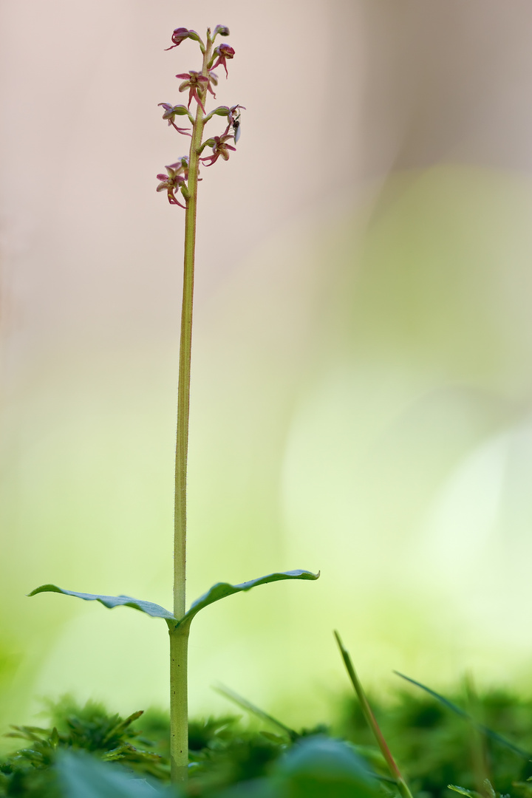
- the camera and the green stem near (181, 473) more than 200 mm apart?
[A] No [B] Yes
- A
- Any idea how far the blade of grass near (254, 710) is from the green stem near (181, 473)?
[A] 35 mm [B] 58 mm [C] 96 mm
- A
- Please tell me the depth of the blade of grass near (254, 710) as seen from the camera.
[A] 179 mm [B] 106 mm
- B
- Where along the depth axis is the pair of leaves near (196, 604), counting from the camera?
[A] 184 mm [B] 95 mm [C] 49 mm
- B
